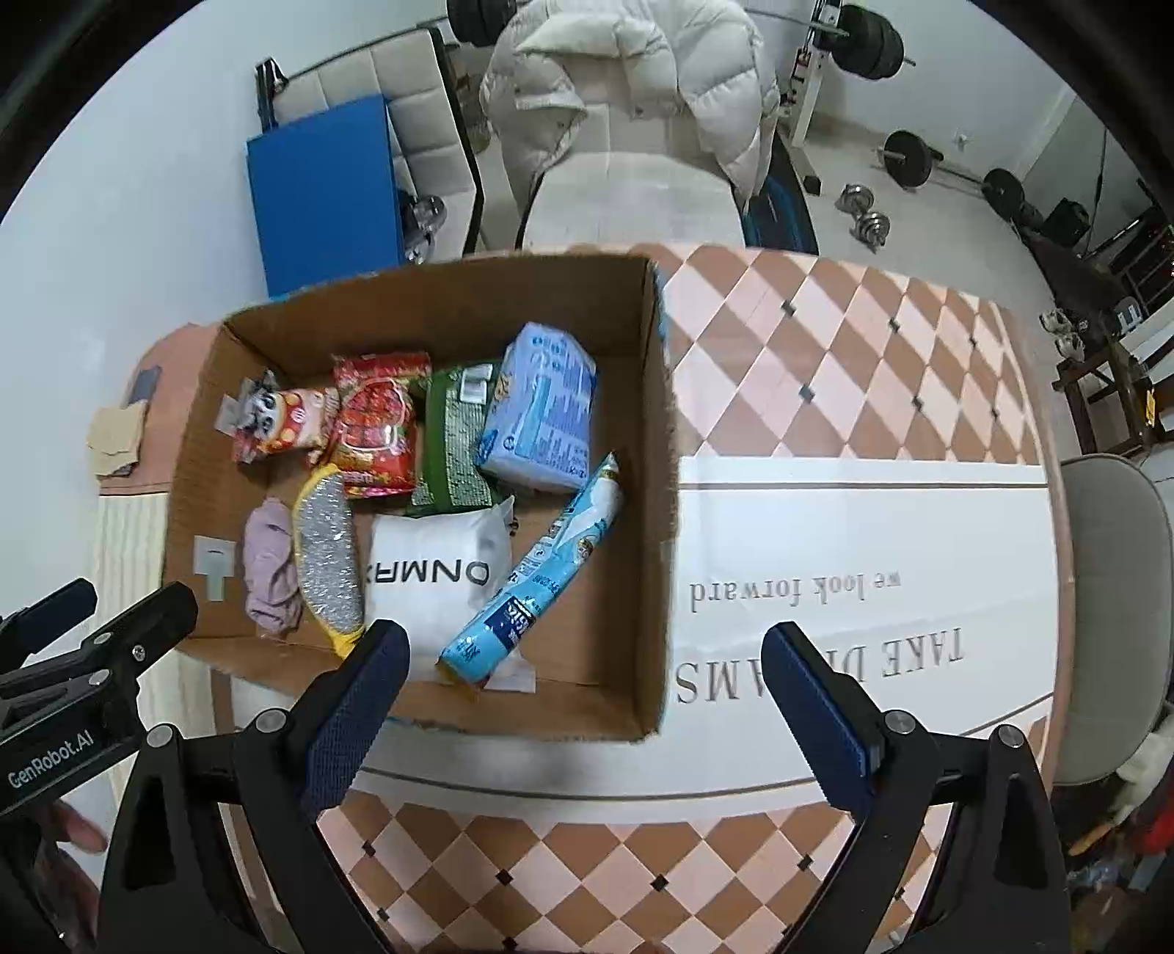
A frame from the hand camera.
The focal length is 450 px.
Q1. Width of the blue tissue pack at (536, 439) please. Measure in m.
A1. roughly 0.063 m

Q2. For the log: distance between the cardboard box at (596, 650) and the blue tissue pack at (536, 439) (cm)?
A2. roughly 14.2 cm

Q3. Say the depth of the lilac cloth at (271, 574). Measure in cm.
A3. roughly 26.4 cm

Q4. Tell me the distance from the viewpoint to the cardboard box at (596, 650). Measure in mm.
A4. roughly 287 mm

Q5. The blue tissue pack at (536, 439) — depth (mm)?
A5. roughly 260 mm

